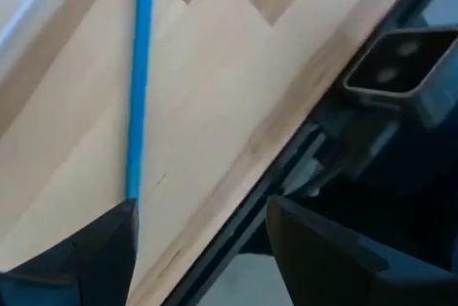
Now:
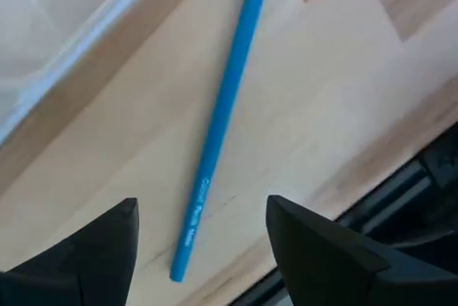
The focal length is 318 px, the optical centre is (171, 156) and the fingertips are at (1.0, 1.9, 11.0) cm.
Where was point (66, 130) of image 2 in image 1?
[4, 137]
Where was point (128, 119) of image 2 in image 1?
[58, 120]
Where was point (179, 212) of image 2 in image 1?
[119, 196]
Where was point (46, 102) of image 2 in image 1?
out of view
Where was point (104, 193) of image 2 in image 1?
[48, 190]
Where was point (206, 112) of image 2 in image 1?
[124, 104]
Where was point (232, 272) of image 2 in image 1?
[180, 244]
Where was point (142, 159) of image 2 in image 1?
[77, 153]
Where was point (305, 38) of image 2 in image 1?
[193, 33]
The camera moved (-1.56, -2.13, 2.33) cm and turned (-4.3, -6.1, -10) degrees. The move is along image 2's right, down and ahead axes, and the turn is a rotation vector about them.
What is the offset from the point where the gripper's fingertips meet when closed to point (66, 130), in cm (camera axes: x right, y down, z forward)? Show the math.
In image 1: (4, 137)
Lens distortion: small
With the camera's turn undone = (4, 137) rotated by (4.3, 6.1, 10) degrees = (51, 90)
Parallax in y = 90 - 130 = -40 px
Pixels from centre = 90 - 156 = -66 px
Depth = (focal length · move down - pixels from centre · move ahead) / parallax = (318 · (-2.13) - (-66) · 2.33) / (-40) = (-677.34 - (-153.78)) / (-40) = -523.56 / (-40) = 13.1 cm
Right of the camera = (x - centre x) · depth / focal length = (66 - 171) · 13.1 / 318 = -4.3 cm
Down from the camera = (y - centre y) · depth / focal length = (130 - 156) · 13.1 / 318 = -1.1 cm
Offset = (right, down, depth) - fingertips = (-4.3, -1.1, 13.1) - (1.0, 1.9, 11.0) = (-5.3, -3.0, 2.1) cm
Between the fingers? no
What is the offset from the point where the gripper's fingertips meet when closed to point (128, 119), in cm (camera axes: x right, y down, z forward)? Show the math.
In image 1: (58, 120)
Lens distortion: small
With the camera's turn undone = (58, 120) rotated by (4.3, 6.1, 10) degrees = (103, 81)
Parallax in y = 81 - 119 = -38 px
Pixels from centre = 81 - 156 = -75 px
Depth = (focal length · move down - pixels from centre · move ahead) / parallax = (318 · (-2.13) - (-75) · 2.33) / (-38) = (-677.34 - (-174.75)) / (-38) = -502.59 / (-38) = 13.2 cm
Right of the camera = (x - centre x) · depth / focal length = (128 - 171) · 13.2 / 318 = -1.8 cm
Down from the camera = (y - centre y) · depth / focal length = (119 - 156) · 13.2 / 318 = -1.5 cm
Offset = (right, down, depth) - fingertips = (-1.8, -1.5, 13.2) - (1.0, 1.9, 11.0) = (-2.8, -3.4, 2.2) cm
Between the fingers? no
